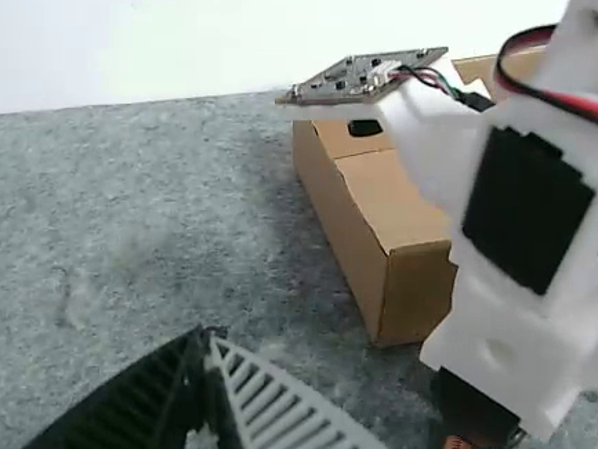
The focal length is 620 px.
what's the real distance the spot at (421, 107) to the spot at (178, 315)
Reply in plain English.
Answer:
Between the spot at (421, 107) and the spot at (178, 315), the distance is 15.0 cm.
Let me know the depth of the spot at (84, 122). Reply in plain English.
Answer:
The distance from the camera to the spot at (84, 122) is 42.1 cm.
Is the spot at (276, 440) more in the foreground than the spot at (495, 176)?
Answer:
yes
